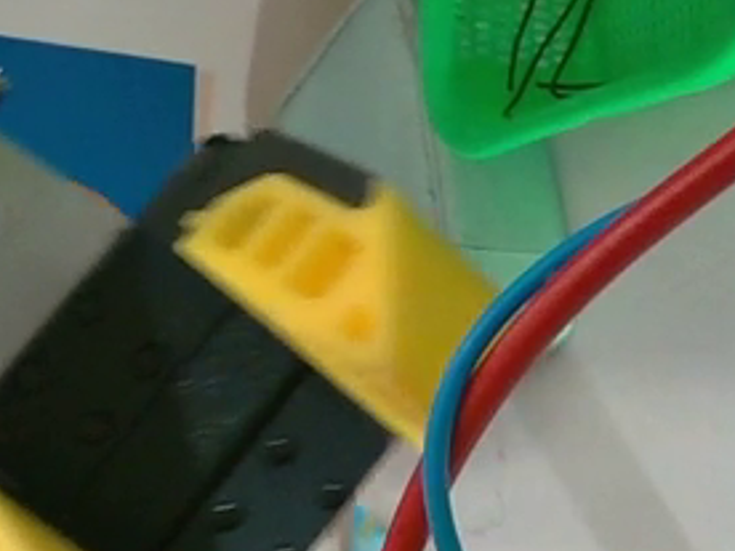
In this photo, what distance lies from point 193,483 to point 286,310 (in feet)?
0.203

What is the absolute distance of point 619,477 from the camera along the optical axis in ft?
1.875

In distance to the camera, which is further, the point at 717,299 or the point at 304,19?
the point at 304,19

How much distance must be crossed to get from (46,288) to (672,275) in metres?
0.416

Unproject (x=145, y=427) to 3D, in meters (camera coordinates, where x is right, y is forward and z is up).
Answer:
(-0.040, 0.190, -0.028)

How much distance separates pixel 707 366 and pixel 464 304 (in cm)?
41.0

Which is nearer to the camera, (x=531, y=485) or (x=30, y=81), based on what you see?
(x=531, y=485)

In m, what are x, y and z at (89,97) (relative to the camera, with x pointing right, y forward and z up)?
(-0.217, 0.823, 0.139)

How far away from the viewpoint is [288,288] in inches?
5.80

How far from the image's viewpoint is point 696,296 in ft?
1.739

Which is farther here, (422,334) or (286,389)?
(286,389)

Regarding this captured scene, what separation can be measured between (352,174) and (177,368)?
59 millimetres

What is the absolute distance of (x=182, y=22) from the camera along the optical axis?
0.864 m

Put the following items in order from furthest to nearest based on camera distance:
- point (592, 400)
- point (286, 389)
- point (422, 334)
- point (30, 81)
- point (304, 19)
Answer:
point (304, 19) > point (30, 81) > point (592, 400) > point (286, 389) > point (422, 334)

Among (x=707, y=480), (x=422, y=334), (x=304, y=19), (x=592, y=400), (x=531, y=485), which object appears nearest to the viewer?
(x=422, y=334)

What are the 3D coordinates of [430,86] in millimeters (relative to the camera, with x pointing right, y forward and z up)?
(35, 587, 105)

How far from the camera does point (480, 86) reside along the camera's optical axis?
0.588m

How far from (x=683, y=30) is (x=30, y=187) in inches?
17.22

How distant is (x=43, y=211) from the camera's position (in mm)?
191

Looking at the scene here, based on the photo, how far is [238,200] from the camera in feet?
0.552

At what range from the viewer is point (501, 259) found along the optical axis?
0.586 metres

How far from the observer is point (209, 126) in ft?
2.849

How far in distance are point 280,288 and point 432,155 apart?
1.518ft
